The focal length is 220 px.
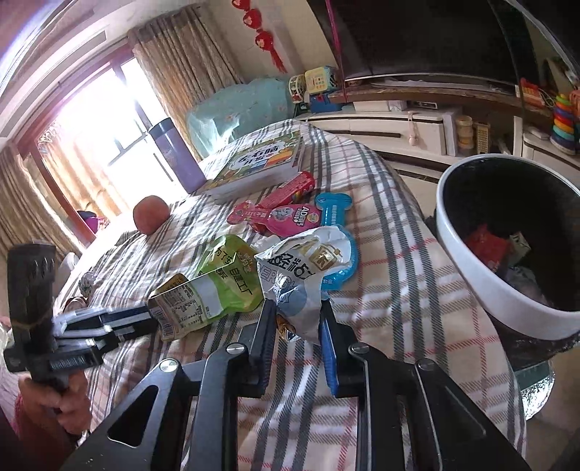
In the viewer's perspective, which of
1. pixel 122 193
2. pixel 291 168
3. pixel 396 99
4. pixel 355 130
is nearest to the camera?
pixel 291 168

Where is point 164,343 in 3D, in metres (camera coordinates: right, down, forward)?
(-0.131, 0.096, 0.183)

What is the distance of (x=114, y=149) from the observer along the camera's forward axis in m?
1.93

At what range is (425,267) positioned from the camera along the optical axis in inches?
5.10

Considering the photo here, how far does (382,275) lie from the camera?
14.5cm

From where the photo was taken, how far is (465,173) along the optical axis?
0.549ft

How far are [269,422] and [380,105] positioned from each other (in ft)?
4.04

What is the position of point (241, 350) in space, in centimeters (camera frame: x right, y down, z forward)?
(-2.0, 3.8, 7.6)

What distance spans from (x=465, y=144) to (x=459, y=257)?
1.00m

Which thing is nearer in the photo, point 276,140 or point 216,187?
point 216,187

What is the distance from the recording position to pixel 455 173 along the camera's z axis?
0.533 feet

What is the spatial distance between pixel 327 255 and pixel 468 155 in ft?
3.50

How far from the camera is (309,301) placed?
0.11 meters

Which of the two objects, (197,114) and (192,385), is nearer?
(192,385)

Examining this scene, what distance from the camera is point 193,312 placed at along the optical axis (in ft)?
0.55

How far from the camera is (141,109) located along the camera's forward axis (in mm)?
1406

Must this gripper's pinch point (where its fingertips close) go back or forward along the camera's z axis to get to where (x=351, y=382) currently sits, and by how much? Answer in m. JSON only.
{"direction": "back", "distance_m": 0.065}

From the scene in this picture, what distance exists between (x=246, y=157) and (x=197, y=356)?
14.50 inches

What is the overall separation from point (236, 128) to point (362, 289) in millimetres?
1546

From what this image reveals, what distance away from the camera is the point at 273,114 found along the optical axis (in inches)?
54.55

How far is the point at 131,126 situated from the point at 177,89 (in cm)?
107.6

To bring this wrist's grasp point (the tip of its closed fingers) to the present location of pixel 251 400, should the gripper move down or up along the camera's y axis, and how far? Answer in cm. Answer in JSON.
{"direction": "down", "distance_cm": 6.1}

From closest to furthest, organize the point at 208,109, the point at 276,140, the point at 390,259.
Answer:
the point at 390,259
the point at 276,140
the point at 208,109

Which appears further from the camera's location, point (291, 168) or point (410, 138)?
point (410, 138)

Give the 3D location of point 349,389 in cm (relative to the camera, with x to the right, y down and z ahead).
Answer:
(1.9, 4.8, 6.4)

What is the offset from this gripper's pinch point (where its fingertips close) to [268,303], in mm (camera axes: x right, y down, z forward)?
(-15, -8, -15)

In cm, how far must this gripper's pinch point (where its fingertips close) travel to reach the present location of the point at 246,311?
5.9
